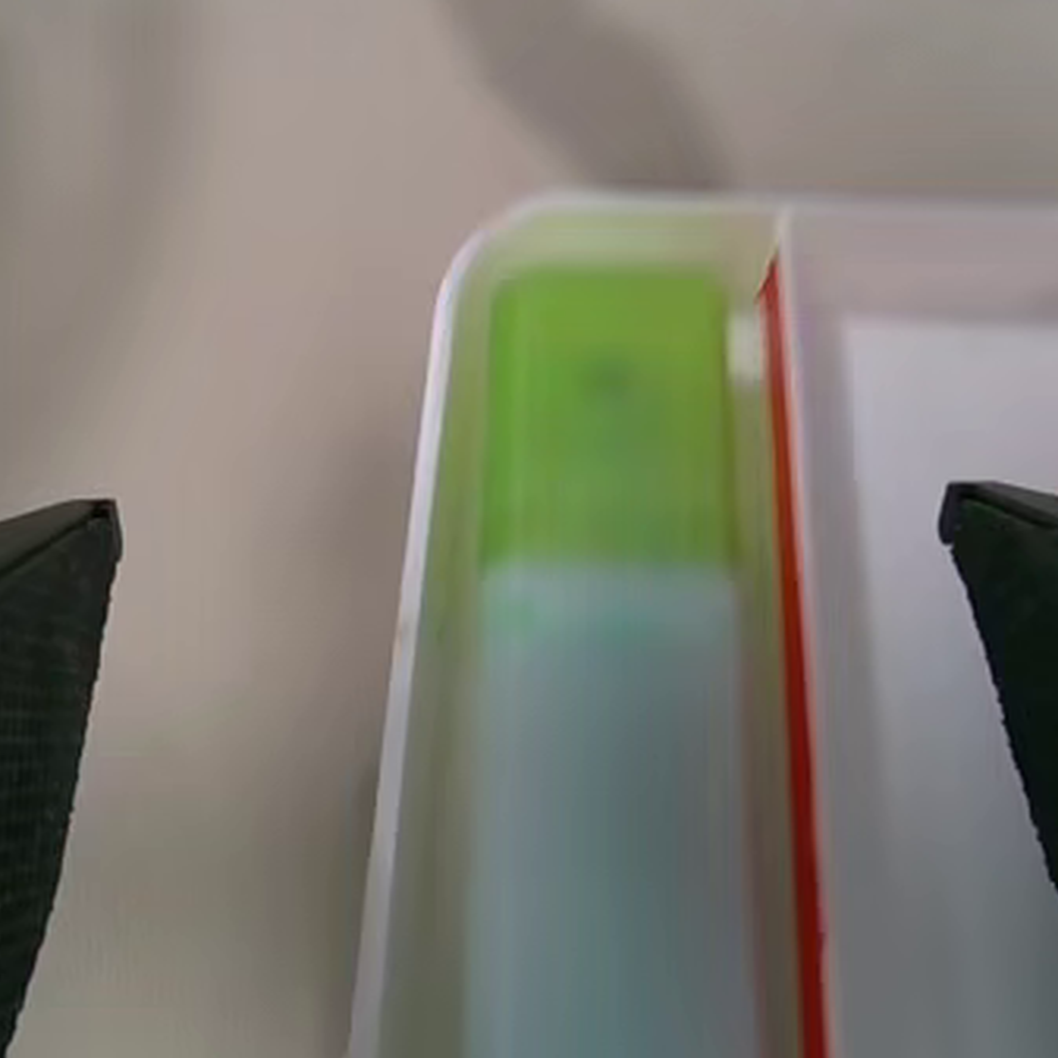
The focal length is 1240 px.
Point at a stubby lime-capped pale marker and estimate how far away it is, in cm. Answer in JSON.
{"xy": [610, 1050], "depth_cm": 12.1}
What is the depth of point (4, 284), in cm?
17.4
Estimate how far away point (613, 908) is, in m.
0.13
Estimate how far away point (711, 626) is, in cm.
14.2
